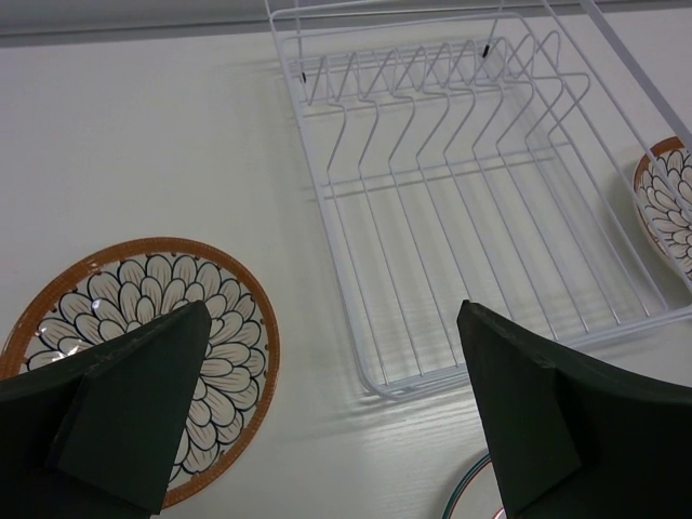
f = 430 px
The plate at (133, 281) stays where it is. Does the rack at (467, 170) need to be moved left or right to reach it? left
With respect to the image's vertical axis, is the rack at (467, 170) displaced down or up from the plate at (133, 281)? up
